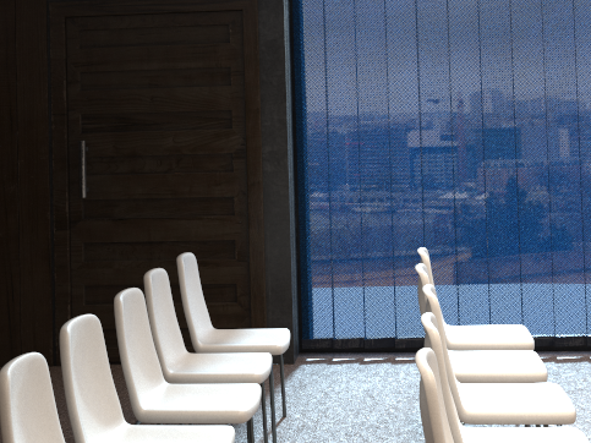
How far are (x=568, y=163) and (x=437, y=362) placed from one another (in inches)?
151

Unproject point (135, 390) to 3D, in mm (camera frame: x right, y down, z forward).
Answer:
(-616, 641, 4260)

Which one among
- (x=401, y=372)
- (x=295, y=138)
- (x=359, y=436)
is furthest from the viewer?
(x=295, y=138)

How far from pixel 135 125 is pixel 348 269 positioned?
170 cm

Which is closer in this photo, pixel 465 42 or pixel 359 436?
pixel 359 436

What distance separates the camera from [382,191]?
23.5 ft

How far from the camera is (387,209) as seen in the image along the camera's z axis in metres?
7.17

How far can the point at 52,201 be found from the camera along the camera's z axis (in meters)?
7.16

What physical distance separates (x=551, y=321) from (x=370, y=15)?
7.61 feet

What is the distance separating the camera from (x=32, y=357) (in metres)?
3.31

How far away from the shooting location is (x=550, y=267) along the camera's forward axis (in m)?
7.10

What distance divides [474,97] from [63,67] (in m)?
2.73

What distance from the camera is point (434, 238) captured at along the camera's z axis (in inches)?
281

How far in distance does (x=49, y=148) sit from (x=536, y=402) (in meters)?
4.01

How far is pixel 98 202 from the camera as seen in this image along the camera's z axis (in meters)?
7.17

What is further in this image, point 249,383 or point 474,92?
point 474,92

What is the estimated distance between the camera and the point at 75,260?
7.20 m

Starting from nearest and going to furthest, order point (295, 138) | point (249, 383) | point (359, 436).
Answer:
point (249, 383) < point (359, 436) < point (295, 138)

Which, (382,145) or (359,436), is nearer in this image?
(359,436)

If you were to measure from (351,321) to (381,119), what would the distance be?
1348mm

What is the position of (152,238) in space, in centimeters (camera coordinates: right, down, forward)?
(-94, 10, 713)

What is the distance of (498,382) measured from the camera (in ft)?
15.4

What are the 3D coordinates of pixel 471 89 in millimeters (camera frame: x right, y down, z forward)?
(1163, -867, 7024)
